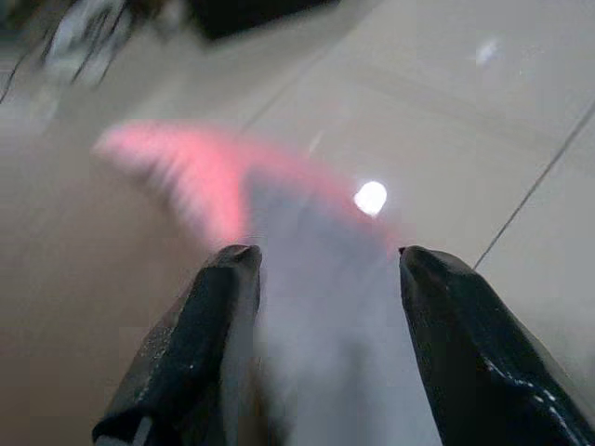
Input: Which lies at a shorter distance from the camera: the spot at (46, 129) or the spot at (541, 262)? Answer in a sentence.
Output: Measured from the camera, the closer of the spot at (46, 129) and the spot at (541, 262) is the spot at (541, 262).
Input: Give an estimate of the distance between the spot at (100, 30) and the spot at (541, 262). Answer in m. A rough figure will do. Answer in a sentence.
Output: The spot at (541, 262) lies at a distance from the spot at (100, 30) of about 1.18 m.
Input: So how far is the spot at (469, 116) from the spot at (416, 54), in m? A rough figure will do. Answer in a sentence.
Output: In the real scene, the spot at (469, 116) and the spot at (416, 54) are separated by 0.20 m, point to point.
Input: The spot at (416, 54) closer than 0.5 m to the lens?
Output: no
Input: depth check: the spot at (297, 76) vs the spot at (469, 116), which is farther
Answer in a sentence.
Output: Between the spot at (297, 76) and the spot at (469, 116), the greater distance from the camera belongs to the spot at (297, 76).
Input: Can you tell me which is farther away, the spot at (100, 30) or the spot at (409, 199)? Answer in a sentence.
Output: Between the spot at (100, 30) and the spot at (409, 199), the more distant from the lens is the spot at (100, 30).
